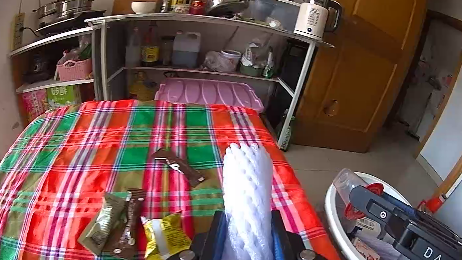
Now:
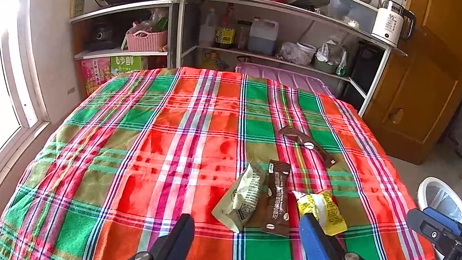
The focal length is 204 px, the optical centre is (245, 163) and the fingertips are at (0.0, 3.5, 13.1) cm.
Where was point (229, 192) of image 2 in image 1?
[91, 222]
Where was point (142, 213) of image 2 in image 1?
[40, 243]
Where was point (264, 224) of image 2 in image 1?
[112, 249]
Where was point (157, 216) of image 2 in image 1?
[48, 244]
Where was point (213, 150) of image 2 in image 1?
[89, 185]
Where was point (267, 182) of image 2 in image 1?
[125, 210]
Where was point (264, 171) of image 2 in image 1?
[123, 199]
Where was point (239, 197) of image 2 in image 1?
[96, 226]
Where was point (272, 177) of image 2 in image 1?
[127, 205]
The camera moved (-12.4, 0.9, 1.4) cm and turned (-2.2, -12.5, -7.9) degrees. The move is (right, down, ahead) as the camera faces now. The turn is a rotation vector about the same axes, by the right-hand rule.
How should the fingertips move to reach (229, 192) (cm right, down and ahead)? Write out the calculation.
In image 1: (91, 222)
Lens distortion: too large to triangulate
Depth by eye ≈ 19.9 cm
Right of the camera = (x − centre x) × depth / focal length = (229 − 245) × 19.9 / 204 = -1.6 cm
Down from the camera = (y − centre y) × depth / focal length = (192 − 163) × 19.9 / 204 = 2.8 cm
From the fingertips = (right, down, depth) − fingertips = (-1.6, 2.8, 19.9) − (0.0, 3.5, 13.1) = (-1.6, -0.7, 6.8) cm
Between the fingers? no
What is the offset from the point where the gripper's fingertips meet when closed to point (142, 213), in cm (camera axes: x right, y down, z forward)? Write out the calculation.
In image 1: (40, 243)
Lens distortion: too large to triangulate
Depth by eye ≈ 17.1 cm
Right of the camera ≈ -9.8 cm
Down from the camera ≈ 4.7 cm
From the fingertips = (right, down, depth) − fingertips = (-9.8, 4.7, 17.1) − (0.0, 3.5, 13.1) = (-9.8, 1.2, 4.0) cm
Between the fingers? no
